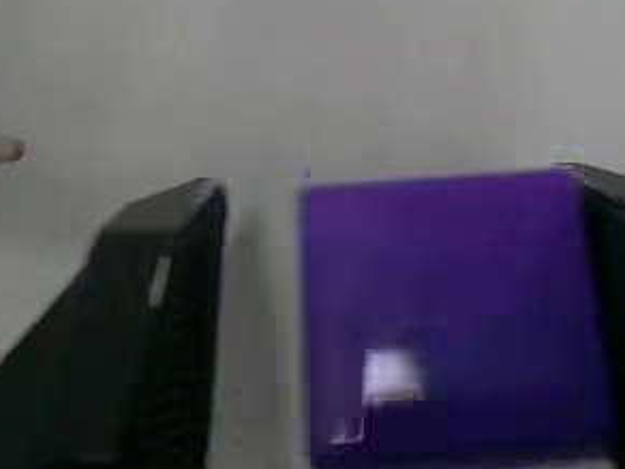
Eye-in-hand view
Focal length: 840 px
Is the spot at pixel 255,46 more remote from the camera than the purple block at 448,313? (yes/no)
yes
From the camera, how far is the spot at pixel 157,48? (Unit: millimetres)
123
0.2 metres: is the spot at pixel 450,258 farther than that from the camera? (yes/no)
no
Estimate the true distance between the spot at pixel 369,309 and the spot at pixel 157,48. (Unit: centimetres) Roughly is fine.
6
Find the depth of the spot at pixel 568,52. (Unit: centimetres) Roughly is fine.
12
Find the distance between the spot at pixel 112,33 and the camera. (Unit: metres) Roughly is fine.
0.12
